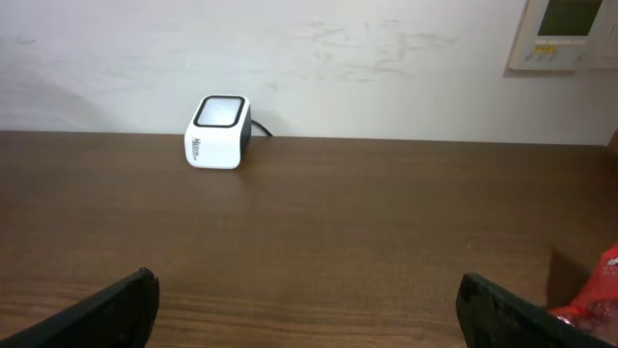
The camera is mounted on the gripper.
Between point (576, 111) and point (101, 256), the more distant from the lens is point (576, 111).
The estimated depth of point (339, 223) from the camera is thirty-nine centimetres.
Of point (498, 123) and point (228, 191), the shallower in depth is point (228, 191).
